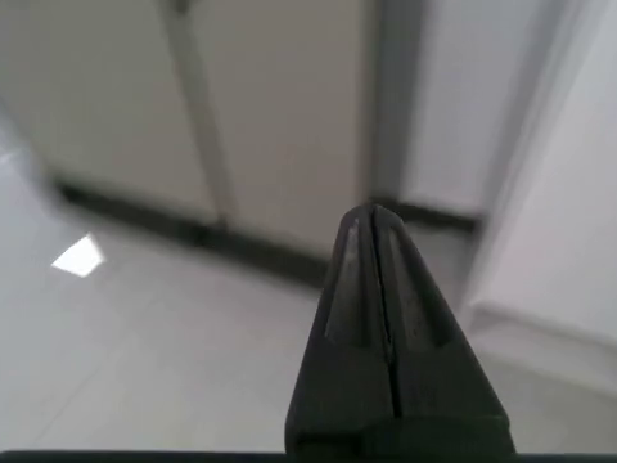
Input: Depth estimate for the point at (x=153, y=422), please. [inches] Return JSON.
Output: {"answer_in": 26.6}
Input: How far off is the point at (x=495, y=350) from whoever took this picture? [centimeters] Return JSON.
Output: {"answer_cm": 68.3}
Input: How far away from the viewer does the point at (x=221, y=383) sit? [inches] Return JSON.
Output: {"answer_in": 27.5}
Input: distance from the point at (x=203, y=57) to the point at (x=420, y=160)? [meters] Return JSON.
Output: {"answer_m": 0.464}
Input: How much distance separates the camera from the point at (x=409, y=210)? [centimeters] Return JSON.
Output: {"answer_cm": 89.2}
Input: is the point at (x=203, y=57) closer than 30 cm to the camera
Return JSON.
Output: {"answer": false}
